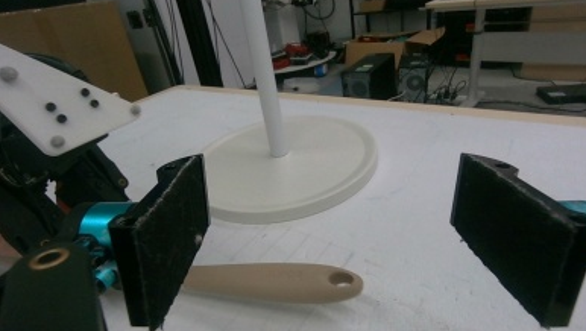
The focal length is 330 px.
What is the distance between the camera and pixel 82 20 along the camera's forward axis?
1.71 m

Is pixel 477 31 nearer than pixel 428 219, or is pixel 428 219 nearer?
pixel 428 219

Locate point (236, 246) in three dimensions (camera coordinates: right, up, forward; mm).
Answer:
(-45, -64, 262)

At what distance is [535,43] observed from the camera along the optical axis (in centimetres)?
160.3

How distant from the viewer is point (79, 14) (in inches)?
66.70

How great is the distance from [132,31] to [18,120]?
248.2cm

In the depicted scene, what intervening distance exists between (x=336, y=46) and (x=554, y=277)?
358.7cm

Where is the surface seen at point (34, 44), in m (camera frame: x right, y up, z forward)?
(-1.257, 0.587, 1.594)

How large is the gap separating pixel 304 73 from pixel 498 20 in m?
1.64

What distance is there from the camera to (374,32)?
3.33 metres

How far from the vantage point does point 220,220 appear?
0.29 m

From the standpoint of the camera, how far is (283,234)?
0.27 m

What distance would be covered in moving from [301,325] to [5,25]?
2.01 metres

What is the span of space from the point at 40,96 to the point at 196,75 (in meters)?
1.55

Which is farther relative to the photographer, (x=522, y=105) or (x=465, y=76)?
(x=465, y=76)

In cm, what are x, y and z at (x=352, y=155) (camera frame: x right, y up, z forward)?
(6.1, 1.0, 33.5)

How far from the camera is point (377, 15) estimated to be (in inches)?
128.28

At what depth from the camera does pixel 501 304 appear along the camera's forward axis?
18.5 cm

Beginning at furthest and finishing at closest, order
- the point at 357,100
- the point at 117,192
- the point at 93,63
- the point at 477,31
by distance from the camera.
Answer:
the point at 93,63, the point at 477,31, the point at 357,100, the point at 117,192

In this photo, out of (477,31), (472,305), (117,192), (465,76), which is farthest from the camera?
(465,76)

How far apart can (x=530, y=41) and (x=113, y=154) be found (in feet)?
6.34

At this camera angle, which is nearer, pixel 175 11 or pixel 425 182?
pixel 425 182

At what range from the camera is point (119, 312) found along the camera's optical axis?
0.22m
